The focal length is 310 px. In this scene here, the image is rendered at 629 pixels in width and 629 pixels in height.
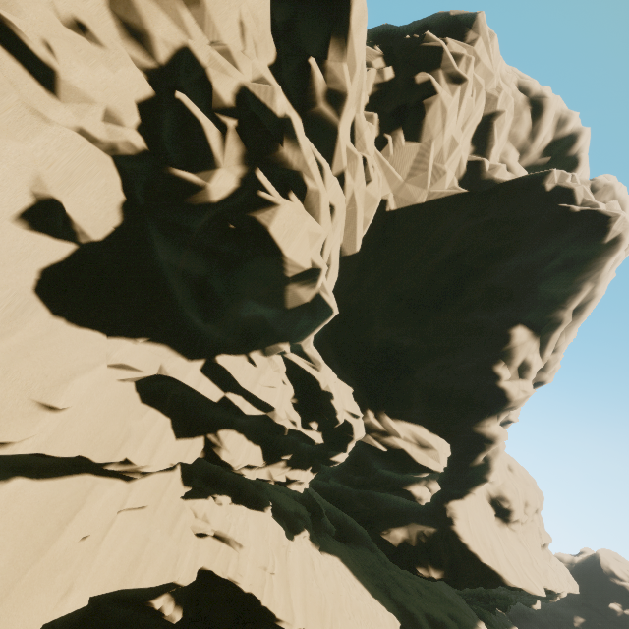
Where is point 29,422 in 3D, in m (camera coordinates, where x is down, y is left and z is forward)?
(2.16, 5.71, 6.31)

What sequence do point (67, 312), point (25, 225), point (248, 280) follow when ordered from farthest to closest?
point (248, 280), point (67, 312), point (25, 225)

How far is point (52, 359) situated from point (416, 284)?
19.7m

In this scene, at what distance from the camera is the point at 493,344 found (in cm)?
2273

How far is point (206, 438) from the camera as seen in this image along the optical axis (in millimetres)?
12891

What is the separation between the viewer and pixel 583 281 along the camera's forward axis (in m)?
22.5

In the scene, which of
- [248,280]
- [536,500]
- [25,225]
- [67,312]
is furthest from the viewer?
[536,500]

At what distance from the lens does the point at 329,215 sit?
10.7 meters

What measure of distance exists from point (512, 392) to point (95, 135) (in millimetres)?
27328

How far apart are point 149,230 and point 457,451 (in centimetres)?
2617

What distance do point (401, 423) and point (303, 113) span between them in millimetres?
18844

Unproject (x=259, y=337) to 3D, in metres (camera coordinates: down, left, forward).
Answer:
(0.94, 2.21, 12.77)

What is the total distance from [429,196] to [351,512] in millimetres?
26352

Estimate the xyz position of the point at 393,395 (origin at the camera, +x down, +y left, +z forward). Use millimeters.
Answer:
(5756, -5617, 22328)

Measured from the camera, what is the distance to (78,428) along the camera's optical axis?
7.60m

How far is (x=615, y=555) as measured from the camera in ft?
223

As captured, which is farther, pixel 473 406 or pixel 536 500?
pixel 536 500

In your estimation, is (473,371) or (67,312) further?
(473,371)

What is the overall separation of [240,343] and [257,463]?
6.00 metres

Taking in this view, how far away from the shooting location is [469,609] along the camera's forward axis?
25.8 meters

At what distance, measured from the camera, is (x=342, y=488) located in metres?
26.6

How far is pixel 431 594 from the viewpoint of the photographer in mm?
26125

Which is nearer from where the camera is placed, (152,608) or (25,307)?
(25,307)
